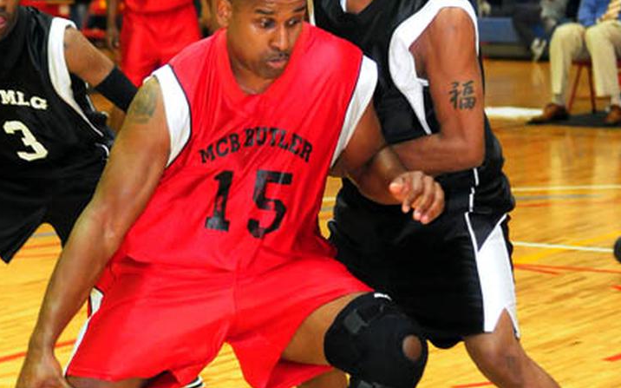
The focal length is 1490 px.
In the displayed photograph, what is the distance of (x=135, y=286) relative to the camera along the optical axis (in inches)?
137

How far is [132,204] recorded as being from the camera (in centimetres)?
331

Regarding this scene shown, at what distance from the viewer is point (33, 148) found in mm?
4627

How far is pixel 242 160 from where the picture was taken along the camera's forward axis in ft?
11.3

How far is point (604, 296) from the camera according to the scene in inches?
255

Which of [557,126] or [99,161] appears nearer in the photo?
[99,161]

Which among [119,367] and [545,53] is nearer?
[119,367]

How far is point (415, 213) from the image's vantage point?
132 inches

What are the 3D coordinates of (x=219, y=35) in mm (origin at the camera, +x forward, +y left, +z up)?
(3529, 215, 377)

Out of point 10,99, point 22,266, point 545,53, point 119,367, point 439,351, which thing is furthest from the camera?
point 545,53

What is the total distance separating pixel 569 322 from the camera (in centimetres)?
602

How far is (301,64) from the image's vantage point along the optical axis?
138 inches

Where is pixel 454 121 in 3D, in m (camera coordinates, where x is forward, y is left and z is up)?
(3.69, -0.36, 0.18)

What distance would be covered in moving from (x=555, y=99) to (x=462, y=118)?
942 centimetres

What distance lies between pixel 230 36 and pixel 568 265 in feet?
13.2

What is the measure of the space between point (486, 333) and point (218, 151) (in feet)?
2.79

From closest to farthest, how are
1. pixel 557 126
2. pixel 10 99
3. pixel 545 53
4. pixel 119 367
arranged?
pixel 119 367 < pixel 10 99 < pixel 557 126 < pixel 545 53

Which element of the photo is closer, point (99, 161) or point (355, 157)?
point (355, 157)

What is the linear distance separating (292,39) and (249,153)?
0.28 m

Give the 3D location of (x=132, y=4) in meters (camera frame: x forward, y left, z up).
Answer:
(9.19, 1.10, 1.17)

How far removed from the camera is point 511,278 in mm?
3854

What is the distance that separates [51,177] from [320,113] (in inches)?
58.1

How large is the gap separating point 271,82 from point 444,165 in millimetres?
507
